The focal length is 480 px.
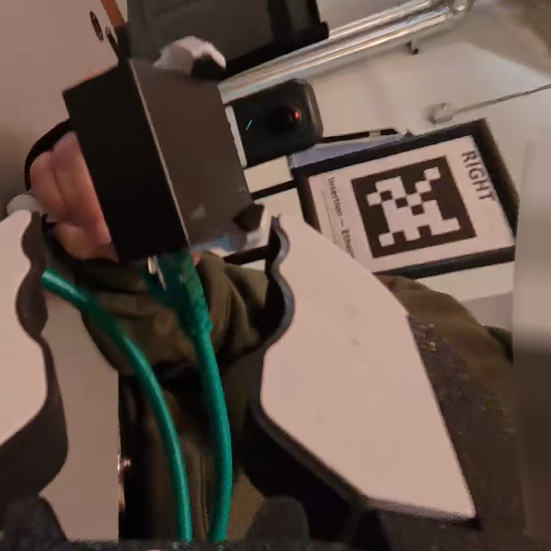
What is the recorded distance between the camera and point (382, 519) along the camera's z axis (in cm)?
6.5

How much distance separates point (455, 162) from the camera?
868 mm

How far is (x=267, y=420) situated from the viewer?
0.073 meters

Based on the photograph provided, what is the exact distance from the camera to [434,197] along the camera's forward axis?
2.808 feet

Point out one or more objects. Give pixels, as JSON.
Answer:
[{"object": "green ethernet cord", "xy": [196, 308]}]

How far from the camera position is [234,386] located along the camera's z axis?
46.2 cm

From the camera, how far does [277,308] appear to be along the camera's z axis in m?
0.103

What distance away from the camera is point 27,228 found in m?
0.103

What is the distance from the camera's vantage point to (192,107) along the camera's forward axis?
0.517 ft
